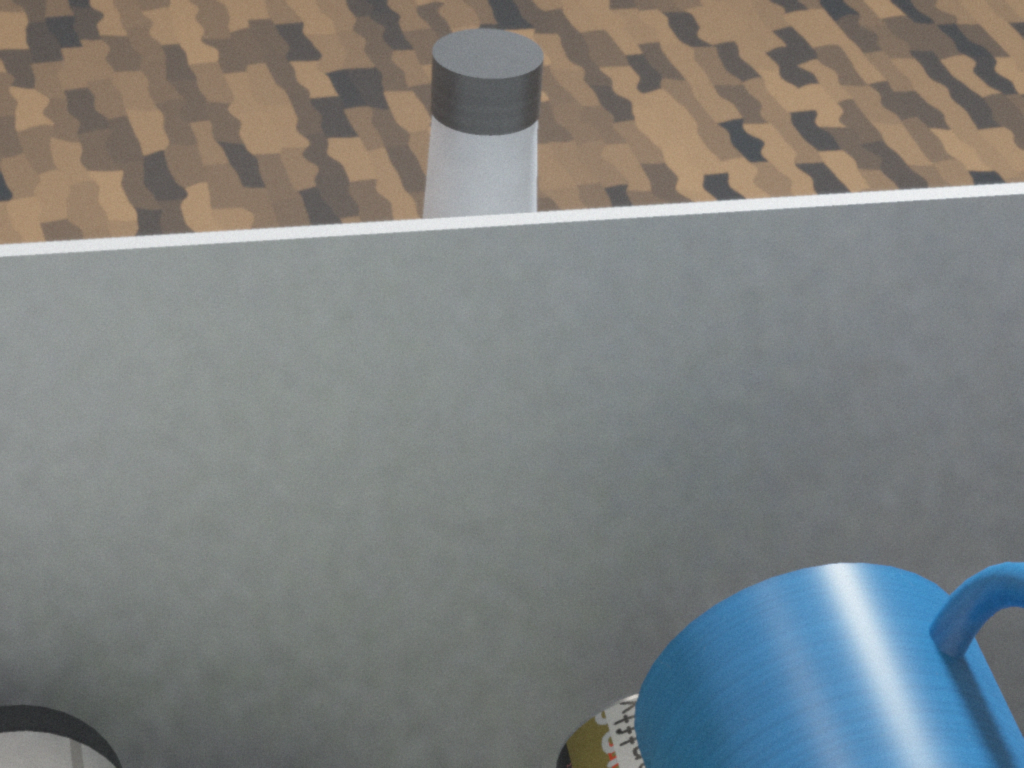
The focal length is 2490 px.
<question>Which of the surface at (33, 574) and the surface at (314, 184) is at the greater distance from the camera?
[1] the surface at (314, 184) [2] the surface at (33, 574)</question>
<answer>1</answer>
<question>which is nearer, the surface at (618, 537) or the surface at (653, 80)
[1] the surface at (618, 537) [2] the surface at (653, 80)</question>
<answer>1</answer>
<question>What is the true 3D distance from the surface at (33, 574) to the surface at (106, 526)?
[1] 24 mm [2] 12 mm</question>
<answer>1</answer>
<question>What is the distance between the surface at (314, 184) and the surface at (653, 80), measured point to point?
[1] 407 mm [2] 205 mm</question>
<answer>1</answer>
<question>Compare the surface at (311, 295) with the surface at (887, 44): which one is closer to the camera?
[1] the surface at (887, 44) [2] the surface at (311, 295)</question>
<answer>2</answer>
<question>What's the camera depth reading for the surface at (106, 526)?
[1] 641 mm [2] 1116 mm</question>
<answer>1</answer>
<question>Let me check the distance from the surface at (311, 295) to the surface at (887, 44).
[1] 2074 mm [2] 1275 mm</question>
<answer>1</answer>
